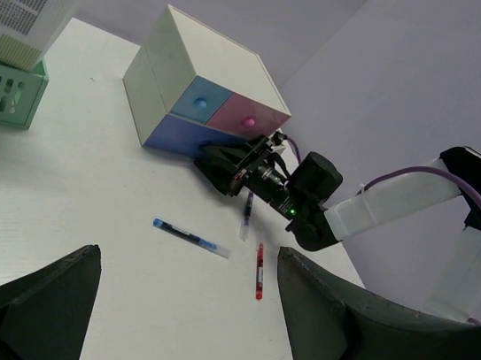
1. How far does the TCP still need to travel forward to reach the level of the pen at x=187, y=236?
A: 23.2 centimetres
B: 11.5 centimetres
C: 5.7 centimetres
D: 46.9 centimetres
A
